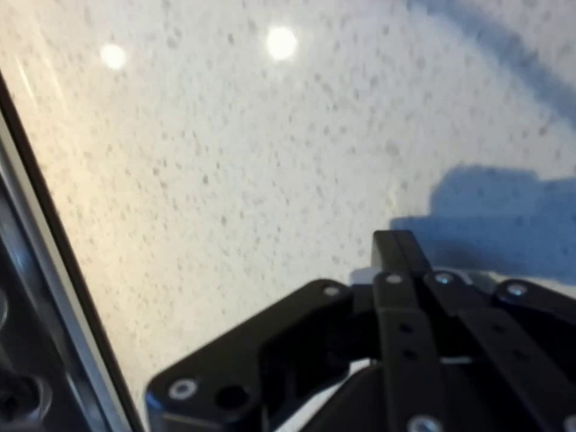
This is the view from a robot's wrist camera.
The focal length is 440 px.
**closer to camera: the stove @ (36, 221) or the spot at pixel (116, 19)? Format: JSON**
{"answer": "spot at pixel (116, 19)"}

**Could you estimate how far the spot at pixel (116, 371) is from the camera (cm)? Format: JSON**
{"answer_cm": 28.4}

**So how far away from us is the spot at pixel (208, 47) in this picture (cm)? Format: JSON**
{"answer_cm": 16.5}

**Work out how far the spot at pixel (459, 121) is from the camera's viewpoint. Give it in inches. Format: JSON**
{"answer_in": 5.7}

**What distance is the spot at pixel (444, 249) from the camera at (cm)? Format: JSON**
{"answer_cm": 16.8}

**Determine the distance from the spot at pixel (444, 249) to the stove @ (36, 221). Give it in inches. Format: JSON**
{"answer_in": 7.8}

